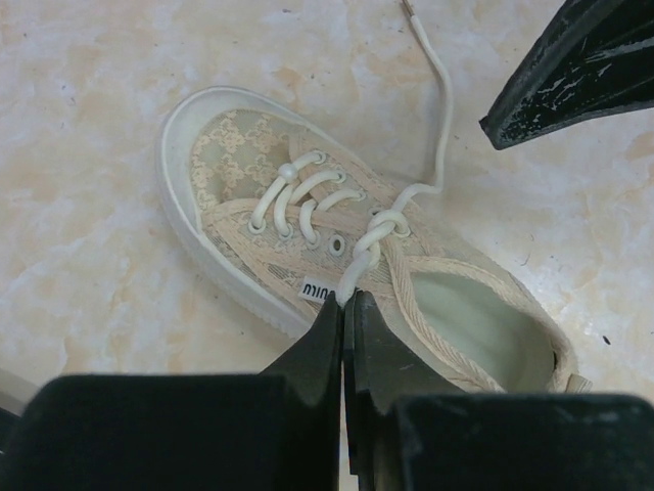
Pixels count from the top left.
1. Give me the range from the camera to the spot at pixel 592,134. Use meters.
0.281 meters
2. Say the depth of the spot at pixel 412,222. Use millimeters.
187 millimeters
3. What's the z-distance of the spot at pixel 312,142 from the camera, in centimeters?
22.3 centimeters
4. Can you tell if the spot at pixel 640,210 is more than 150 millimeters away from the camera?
Yes
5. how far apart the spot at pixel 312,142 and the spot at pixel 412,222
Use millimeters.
71 millimeters
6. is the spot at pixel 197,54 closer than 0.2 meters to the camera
No
